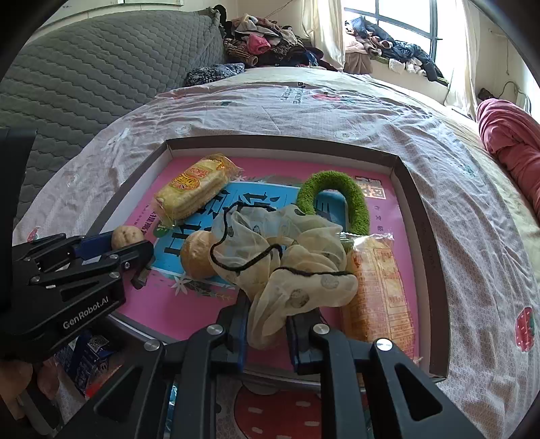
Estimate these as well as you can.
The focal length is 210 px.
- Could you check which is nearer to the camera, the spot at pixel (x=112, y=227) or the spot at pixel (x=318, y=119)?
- The spot at pixel (x=112, y=227)
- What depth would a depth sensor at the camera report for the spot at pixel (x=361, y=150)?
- 20.4 centimeters
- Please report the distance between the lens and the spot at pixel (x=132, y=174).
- 19.9 centimeters
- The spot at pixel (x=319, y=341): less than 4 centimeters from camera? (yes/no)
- No
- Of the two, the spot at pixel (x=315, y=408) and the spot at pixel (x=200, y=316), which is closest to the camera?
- The spot at pixel (x=315, y=408)
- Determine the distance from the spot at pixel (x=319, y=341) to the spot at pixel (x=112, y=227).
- 21.7 centimeters
